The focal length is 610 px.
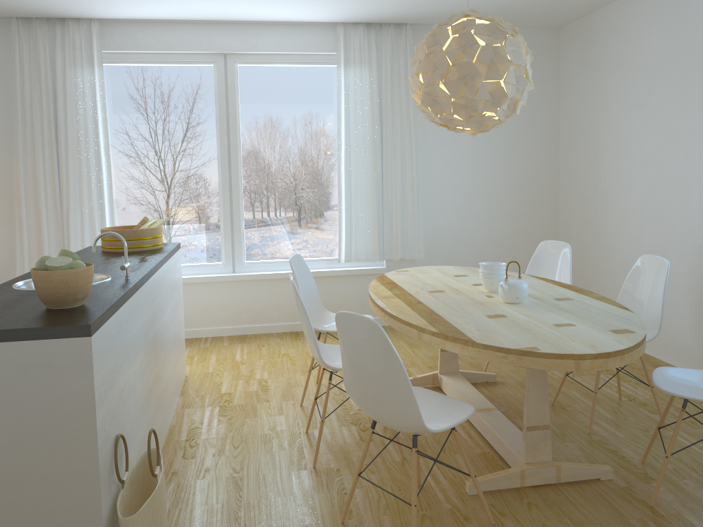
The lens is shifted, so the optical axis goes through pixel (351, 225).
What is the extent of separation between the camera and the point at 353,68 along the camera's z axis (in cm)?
530

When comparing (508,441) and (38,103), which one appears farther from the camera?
(38,103)

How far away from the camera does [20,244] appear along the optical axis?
16.3 feet

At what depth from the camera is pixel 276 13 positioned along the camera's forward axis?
16.0ft

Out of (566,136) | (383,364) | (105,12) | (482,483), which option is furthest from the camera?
(566,136)

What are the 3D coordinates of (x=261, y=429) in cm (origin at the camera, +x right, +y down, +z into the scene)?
(-50, 113, 337)

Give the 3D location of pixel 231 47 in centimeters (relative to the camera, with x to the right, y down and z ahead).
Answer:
(-102, -152, 519)

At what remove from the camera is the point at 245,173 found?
17.7 ft

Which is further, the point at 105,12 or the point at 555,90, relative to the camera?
the point at 555,90

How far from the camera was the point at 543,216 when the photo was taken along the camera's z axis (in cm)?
577

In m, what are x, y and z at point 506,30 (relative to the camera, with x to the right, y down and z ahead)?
(0.75, -0.95, 2.96)

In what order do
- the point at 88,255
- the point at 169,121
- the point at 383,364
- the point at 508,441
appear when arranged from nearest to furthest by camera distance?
the point at 383,364
the point at 508,441
the point at 88,255
the point at 169,121

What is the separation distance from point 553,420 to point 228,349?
2631 millimetres

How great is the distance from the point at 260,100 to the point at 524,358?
3.77 meters

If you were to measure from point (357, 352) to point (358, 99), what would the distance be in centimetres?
348

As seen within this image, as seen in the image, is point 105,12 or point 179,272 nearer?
point 179,272

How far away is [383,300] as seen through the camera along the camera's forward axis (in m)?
3.22

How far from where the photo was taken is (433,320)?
2.75m

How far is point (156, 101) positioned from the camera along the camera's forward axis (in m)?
5.22

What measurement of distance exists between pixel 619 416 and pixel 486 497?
1.24m

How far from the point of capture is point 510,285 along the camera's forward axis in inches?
119

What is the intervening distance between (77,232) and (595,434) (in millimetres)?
4104

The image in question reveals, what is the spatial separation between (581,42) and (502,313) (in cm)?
343
